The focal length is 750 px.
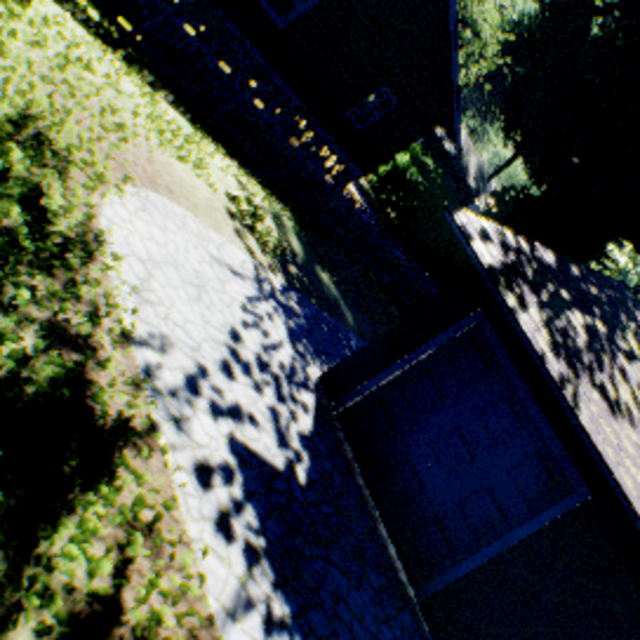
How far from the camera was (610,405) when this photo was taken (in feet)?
34.0

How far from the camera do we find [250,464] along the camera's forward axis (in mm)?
9157

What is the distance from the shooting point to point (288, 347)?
12.8 m

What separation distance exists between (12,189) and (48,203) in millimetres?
524

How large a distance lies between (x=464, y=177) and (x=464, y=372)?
49.9 m

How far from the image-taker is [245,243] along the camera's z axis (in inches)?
558

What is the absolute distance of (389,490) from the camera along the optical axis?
11815mm

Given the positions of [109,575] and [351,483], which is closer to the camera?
[109,575]

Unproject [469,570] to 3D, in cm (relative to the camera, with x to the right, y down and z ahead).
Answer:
(220, 363, 1070)

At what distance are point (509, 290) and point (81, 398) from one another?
20.0 feet

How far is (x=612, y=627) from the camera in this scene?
31.1ft

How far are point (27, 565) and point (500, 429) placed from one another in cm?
735

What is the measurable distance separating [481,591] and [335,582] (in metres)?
2.58

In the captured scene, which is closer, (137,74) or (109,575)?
(109,575)

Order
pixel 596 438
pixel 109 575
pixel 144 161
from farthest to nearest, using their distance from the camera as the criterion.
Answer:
pixel 144 161, pixel 596 438, pixel 109 575

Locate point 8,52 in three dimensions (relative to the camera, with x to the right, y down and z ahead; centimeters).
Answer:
(-373, -331, 1025)

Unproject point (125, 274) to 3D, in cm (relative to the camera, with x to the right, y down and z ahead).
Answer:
(-215, -54, 939)

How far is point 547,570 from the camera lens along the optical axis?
10.2 meters

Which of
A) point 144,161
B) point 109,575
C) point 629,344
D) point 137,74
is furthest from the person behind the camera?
point 137,74

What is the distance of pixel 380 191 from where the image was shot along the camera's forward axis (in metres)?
38.5

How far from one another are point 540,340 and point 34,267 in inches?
247

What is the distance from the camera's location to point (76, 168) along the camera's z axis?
9.85 m

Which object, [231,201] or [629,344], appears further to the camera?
[231,201]
